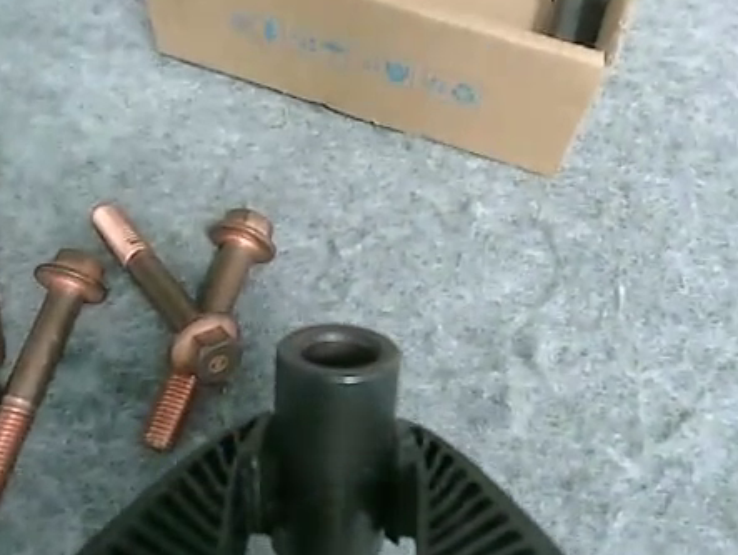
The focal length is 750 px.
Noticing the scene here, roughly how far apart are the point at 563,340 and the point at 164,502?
0.15m

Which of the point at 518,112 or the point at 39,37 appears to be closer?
the point at 518,112

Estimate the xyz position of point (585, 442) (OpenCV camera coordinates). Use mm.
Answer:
(60, 46, 207)

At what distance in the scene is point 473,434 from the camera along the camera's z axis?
20.7cm

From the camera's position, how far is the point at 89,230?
0.24m

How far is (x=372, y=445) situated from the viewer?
0.385 ft

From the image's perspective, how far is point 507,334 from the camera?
0.738 ft

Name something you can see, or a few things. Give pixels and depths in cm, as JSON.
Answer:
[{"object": "cardboard box", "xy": [317, 45], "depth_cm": 24.8}, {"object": "black sleeve", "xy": [334, 395], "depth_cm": 11.2}]

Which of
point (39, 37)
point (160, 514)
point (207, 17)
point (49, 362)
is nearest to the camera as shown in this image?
point (160, 514)

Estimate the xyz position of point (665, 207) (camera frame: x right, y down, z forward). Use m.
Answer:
(0.101, -0.024, 0.256)

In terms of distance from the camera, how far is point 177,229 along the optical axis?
23.9cm

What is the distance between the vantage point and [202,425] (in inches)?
8.02

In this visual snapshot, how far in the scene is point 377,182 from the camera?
0.836 ft

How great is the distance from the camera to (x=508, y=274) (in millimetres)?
237

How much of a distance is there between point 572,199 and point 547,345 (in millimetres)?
59

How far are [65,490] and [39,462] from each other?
1.1cm

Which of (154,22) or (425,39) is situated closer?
(425,39)

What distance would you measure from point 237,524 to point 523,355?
133mm
